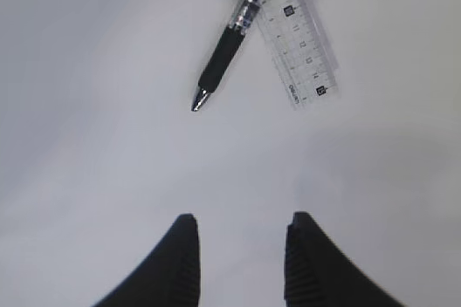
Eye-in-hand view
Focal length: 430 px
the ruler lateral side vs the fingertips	Right.
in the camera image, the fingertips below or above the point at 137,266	Above.
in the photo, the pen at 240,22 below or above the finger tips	Above.
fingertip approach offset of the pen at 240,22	142 mm.
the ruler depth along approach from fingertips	142 mm.
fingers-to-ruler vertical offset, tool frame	10 mm up.
